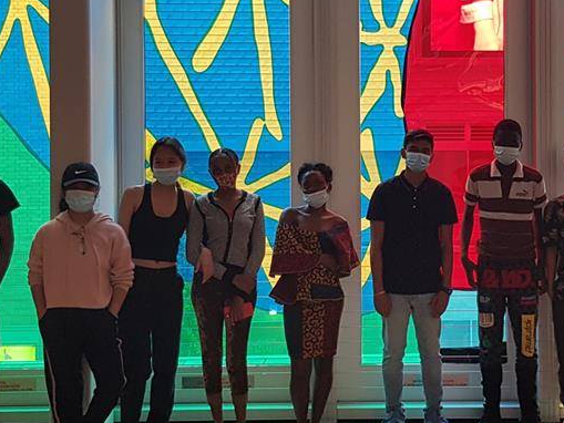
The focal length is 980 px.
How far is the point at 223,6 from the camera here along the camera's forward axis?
5.61 m

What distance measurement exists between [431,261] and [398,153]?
86cm

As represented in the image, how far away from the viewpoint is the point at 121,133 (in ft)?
18.6

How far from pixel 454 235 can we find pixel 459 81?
2.97 ft

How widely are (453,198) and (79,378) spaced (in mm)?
2287

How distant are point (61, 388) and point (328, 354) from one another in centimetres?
133

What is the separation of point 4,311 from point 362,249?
2.07 meters

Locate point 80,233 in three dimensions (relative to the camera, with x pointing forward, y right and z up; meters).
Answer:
(4.35, -0.88, -0.09)

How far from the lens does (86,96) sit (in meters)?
4.75

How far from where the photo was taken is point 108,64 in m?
5.32

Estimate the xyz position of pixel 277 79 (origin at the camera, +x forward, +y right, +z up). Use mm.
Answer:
(5605, -23, 764)

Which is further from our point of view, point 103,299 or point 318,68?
point 318,68

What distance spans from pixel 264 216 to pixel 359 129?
889mm

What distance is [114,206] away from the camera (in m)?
5.49

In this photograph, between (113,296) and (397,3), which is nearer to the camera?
(113,296)

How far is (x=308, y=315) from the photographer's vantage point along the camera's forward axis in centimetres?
491

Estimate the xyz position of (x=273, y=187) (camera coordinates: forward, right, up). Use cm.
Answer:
(563, -5, 14)

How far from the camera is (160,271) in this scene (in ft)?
15.2

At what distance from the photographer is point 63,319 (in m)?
4.33

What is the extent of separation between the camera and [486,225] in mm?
5014

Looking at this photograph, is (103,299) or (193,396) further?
(193,396)
